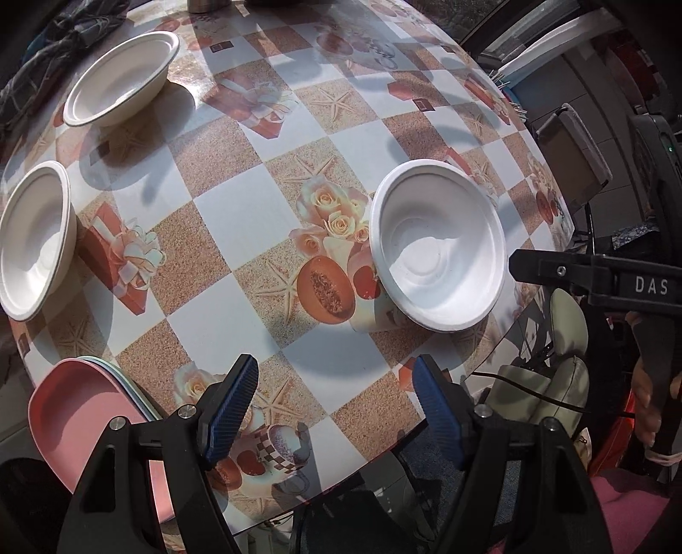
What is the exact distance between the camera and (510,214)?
0.839 feet

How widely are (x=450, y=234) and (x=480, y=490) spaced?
0.220m

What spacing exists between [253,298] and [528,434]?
6.89 inches

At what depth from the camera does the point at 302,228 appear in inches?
7.52

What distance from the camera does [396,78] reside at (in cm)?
22.5

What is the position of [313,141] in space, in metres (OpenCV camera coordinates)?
(-0.018, -0.126, 0.196)

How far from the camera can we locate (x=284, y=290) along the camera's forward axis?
18.5 centimetres

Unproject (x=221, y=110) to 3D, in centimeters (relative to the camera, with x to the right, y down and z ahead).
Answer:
(-10.0, -15.9, 17.5)

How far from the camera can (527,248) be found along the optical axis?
260 mm

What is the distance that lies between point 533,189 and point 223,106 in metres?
0.395

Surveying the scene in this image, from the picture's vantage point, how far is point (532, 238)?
264 millimetres

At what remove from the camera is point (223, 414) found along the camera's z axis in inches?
2.96

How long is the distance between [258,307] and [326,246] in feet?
0.222

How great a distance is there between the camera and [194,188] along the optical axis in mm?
168

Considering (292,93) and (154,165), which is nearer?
(154,165)

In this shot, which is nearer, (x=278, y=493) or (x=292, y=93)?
(x=278, y=493)

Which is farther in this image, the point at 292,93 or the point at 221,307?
the point at 292,93

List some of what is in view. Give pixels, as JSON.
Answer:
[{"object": "pink plate", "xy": [81, 414]}]
